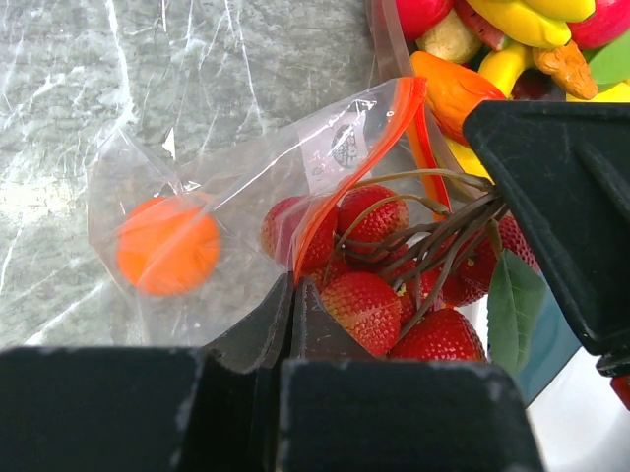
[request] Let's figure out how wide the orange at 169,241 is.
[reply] About 7.6 centimetres
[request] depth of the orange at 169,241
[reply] About 29.6 centimetres
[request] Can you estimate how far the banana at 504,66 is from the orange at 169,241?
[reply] About 34.0 centimetres
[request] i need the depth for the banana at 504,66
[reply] About 36.0 centimetres
